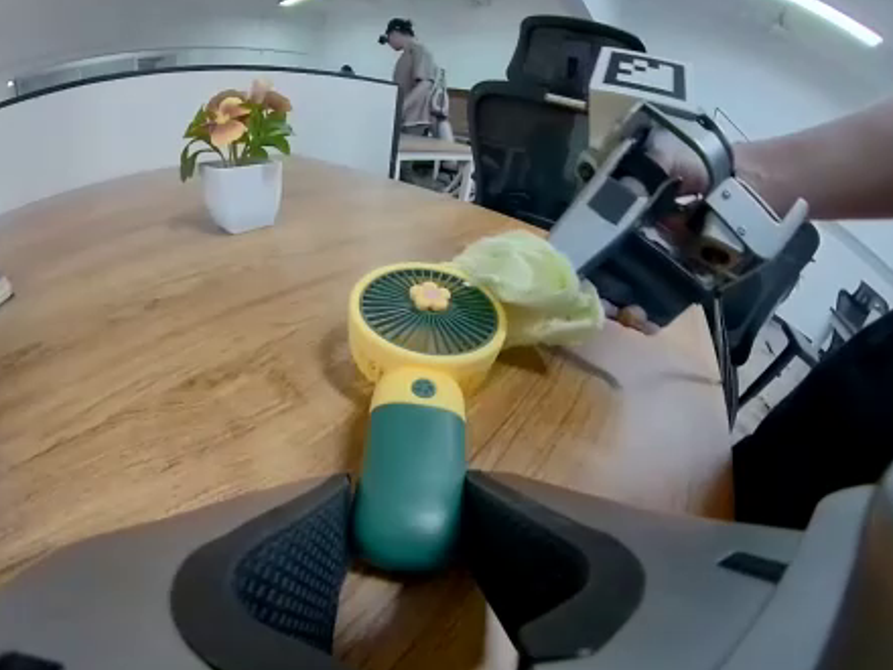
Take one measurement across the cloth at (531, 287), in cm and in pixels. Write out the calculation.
Actual size ≈ 7.0 cm
Endpoints: (498, 236), (568, 344)
Size in the image = √((568 − 498)² + (344 − 236)²) = 129 px
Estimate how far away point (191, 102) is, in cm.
54.0
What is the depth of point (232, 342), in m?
0.17
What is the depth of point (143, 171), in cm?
53.9
